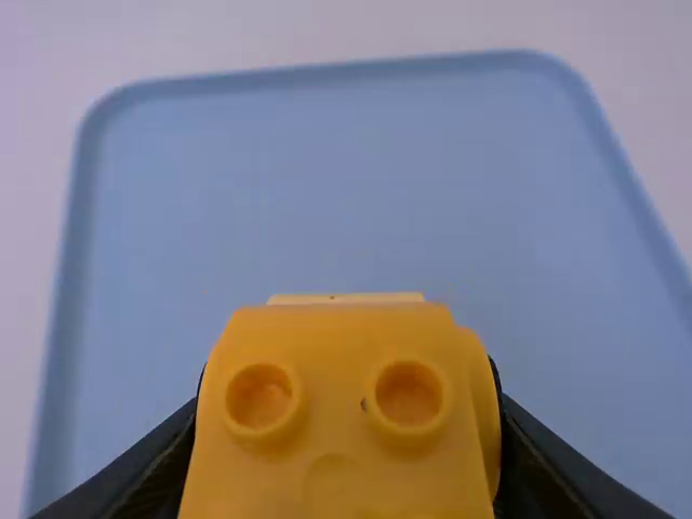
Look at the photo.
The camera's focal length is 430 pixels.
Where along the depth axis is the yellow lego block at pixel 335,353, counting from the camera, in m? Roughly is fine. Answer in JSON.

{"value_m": 0.08}

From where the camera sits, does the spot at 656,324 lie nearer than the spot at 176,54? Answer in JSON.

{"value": true}

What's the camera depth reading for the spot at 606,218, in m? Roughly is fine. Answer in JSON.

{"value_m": 0.21}

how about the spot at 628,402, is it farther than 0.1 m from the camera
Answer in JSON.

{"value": true}

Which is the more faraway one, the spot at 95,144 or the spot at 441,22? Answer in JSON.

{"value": "spot at 441,22"}

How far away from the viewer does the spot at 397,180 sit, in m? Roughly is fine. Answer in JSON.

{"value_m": 0.22}

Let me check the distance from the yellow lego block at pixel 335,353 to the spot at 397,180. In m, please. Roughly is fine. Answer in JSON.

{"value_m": 0.15}

